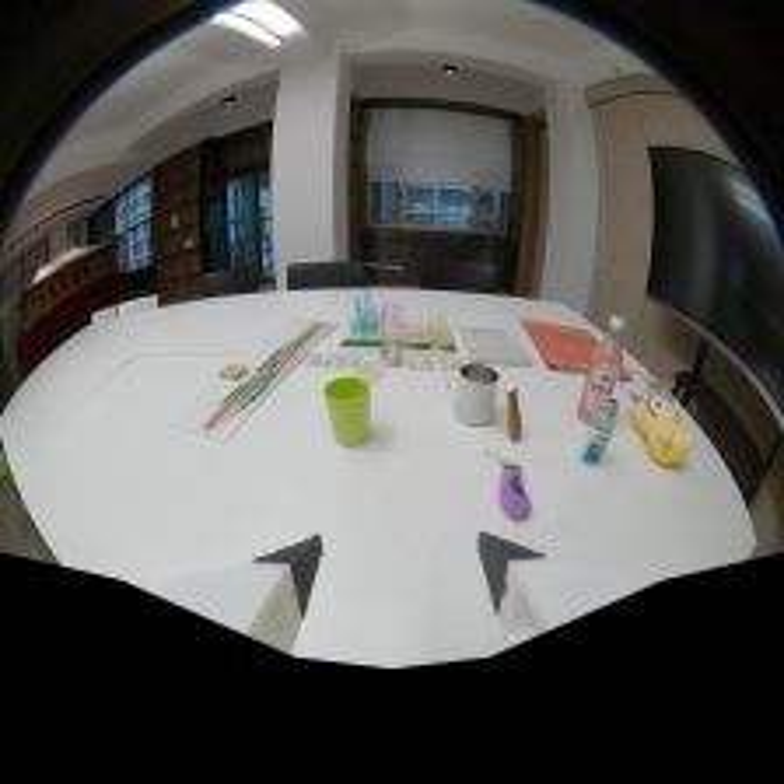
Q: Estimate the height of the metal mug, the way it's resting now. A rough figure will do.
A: 9 cm
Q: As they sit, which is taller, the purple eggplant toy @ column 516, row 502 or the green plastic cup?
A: the green plastic cup
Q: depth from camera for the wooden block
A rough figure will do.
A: 65 cm
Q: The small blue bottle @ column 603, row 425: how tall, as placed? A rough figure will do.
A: 11 cm
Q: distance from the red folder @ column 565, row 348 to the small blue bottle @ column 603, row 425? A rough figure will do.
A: 50 cm
